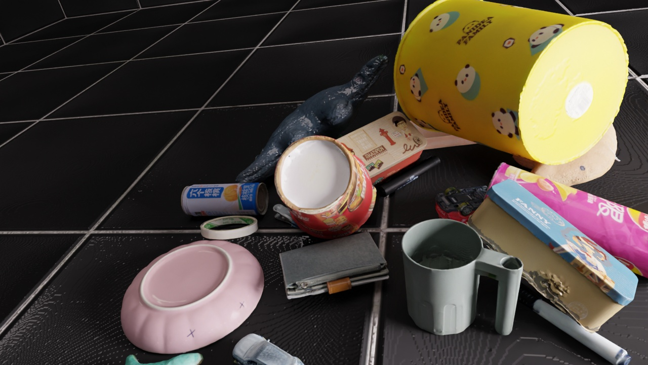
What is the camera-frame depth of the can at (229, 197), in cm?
76.6
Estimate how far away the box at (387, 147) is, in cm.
78.4
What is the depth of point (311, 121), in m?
0.815
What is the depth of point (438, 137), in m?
0.866
